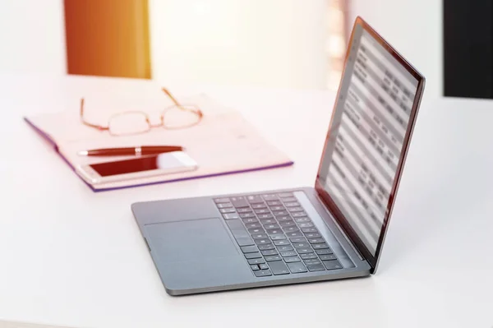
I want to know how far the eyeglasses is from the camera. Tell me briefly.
About 167 centimetres from the camera.
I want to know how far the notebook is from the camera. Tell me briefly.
About 160 centimetres from the camera.
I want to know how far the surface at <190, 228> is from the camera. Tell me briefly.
About 135 centimetres from the camera.
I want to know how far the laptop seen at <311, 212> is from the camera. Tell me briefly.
About 138 centimetres from the camera.
